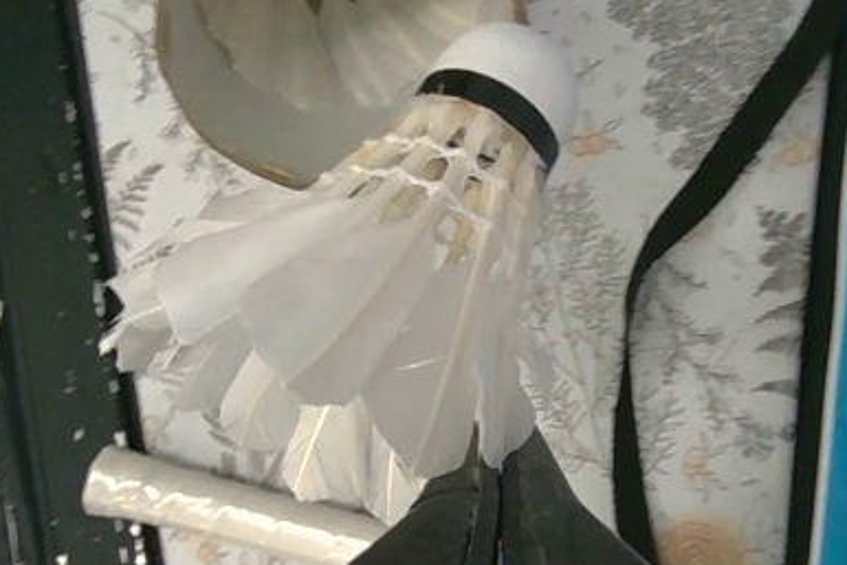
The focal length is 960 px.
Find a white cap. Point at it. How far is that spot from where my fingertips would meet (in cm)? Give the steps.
Where the fingertips would meet: pixel (503, 440), depth ≈ 14.9 cm
White cap: pixel (502, 49), depth ≈ 15.5 cm
Forward = object depth - fingertip depth = 15.5 - 14.9 = 0.6 cm
Right of the fingertips ≈ 0.0 cm
Down from the fingertips ≈ -6.3 cm
Straight-line distance = sqrt(forward^2 + right^2 + down^2) = sqrt(0.6^2 + 0.0^2 + (-6.3)^2) = 6.3 cm
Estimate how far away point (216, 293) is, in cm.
12.1
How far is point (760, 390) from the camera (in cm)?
42.6
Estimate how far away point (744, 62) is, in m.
0.441
